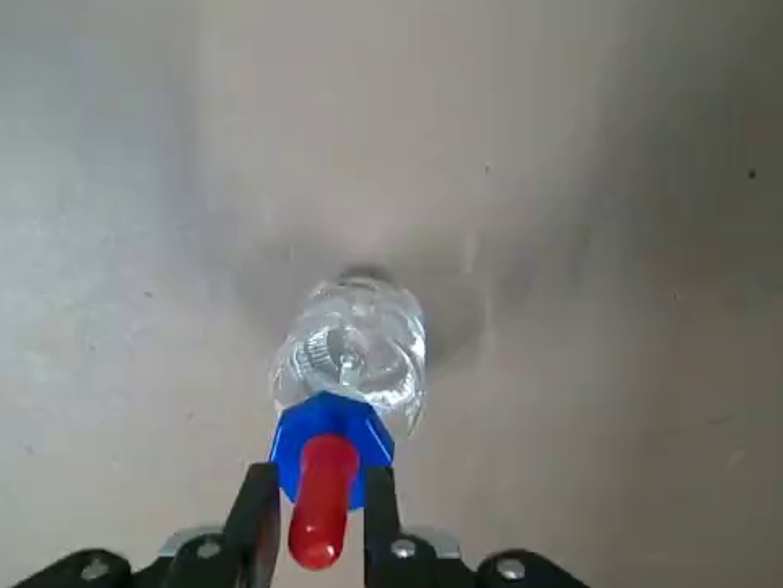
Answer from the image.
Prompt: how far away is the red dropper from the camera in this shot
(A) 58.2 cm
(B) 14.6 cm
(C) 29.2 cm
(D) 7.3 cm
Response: B

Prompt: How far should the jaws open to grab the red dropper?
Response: 1.2 cm

